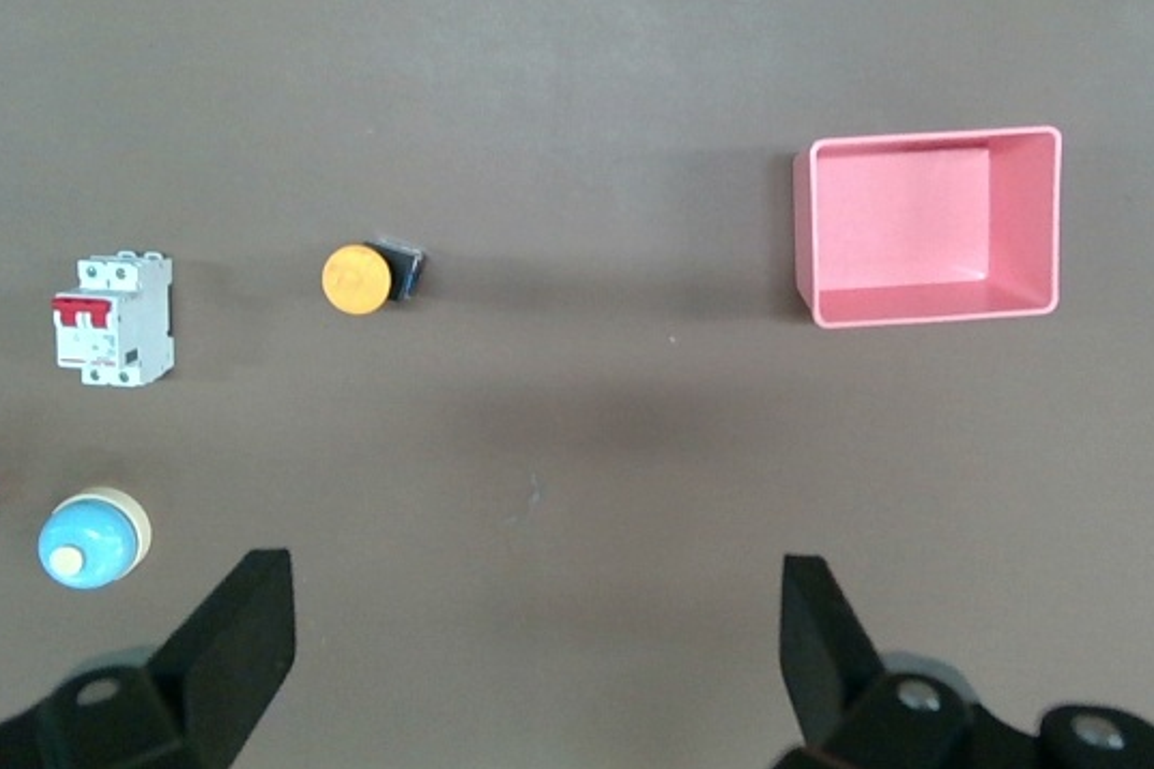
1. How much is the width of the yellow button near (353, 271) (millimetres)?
38 mm.
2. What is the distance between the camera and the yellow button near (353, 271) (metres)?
0.460 m.
